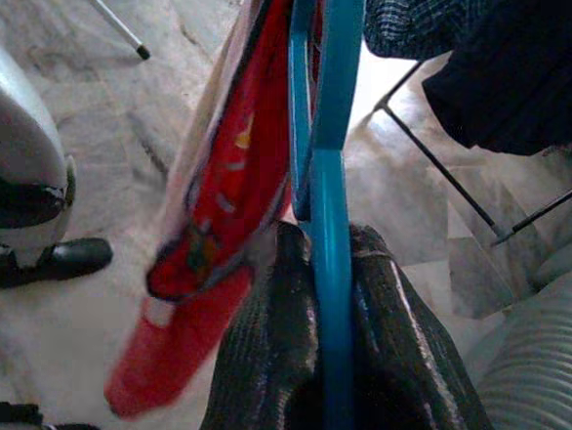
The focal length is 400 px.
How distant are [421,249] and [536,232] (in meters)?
0.411

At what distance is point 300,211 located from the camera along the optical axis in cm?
9.2

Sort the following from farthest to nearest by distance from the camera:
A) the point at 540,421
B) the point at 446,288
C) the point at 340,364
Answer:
the point at 446,288
the point at 540,421
the point at 340,364

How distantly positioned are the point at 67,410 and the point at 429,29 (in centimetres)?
76.7

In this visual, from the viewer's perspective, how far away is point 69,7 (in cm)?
88.6

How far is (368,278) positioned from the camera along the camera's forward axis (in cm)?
6.6

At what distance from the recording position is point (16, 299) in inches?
24.37

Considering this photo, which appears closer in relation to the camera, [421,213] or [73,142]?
[73,142]

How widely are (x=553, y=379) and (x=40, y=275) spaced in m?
0.716

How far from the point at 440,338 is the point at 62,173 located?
0.383 metres

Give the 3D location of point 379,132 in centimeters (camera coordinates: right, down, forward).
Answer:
(24.9, -22.1, 105.2)

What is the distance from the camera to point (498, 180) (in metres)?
1.129

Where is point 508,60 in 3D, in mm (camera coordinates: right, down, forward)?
(269, -188, 471)

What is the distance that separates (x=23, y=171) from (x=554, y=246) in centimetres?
121.0

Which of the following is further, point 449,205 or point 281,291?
point 449,205

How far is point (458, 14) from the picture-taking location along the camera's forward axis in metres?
0.555

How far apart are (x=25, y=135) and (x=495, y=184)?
114.0 cm

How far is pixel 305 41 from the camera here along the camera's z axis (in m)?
0.132

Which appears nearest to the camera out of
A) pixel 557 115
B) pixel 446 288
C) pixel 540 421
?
pixel 540 421

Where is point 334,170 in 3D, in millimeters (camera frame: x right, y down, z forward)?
(9, -8, 75)

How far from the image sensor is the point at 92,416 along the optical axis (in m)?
0.579

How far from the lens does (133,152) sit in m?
0.787

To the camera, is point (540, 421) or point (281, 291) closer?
point (281, 291)
